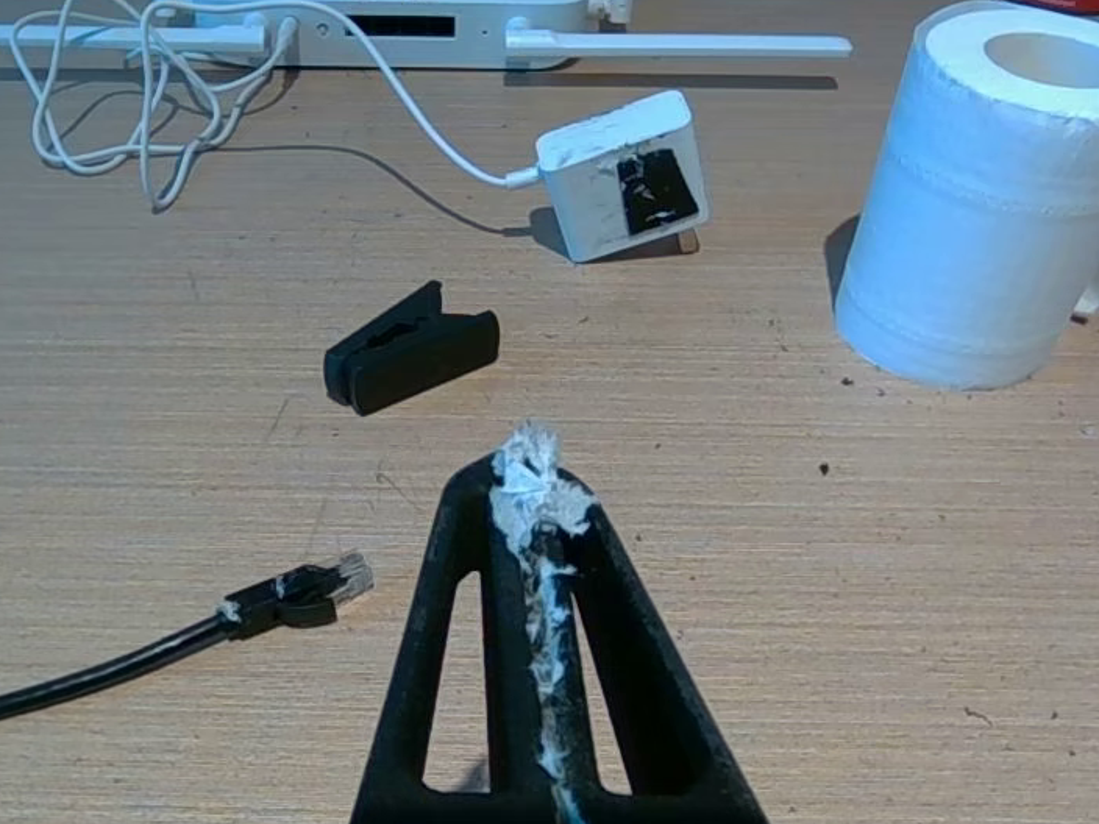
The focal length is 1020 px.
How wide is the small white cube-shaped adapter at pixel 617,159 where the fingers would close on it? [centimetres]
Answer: Approximately 5.8 cm.
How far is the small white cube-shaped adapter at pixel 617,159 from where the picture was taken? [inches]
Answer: Approximately 15.2 in.
